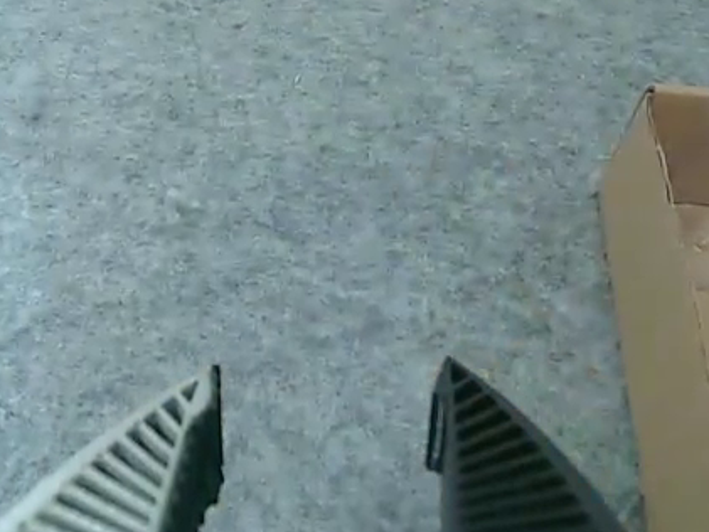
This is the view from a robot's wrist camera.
Prompt: camera to the surface at (174, 413) distance pls
[centimetres]
Response: 11.4 centimeters.

Prompt: Guess how far the surface at (650, 460) is from the lens. [centimetres]
Response: 24.0 centimeters.

Prompt: Give the depth of the surface at (27, 130) relative to the camera. [centimetres]
Response: 30.4 centimeters.

Prompt: How far does the camera sit from the surface at (160, 211), in centimetres?
Response: 28.7 centimeters.

Prompt: Looking at this photo, what's the depth of the surface at (691, 307), in centimetres?
Response: 23.1 centimeters.

Prompt: How far does the surface at (691, 307) sit from the surface at (12, 428), in centimetres?
Response: 20.9 centimeters.

Prompt: What's farther from the viewpoint: the surface at (541, 211) or the surface at (12, 428)?
Response: The surface at (541, 211).

Prompt: How far off is the surface at (174, 413) from the surface at (650, 460), in centimetres?
Response: 17.7 centimeters.

